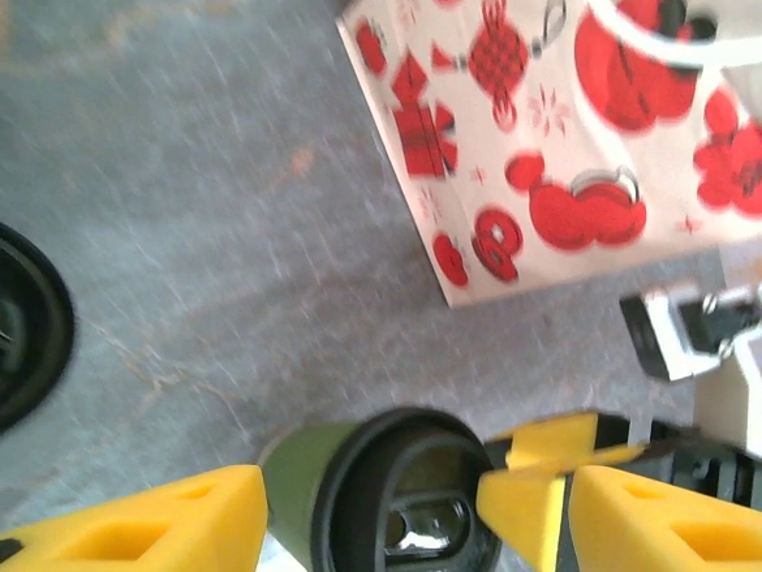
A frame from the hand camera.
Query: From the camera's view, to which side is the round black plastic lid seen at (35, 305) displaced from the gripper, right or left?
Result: left
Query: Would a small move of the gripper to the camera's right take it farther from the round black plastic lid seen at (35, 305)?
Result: yes
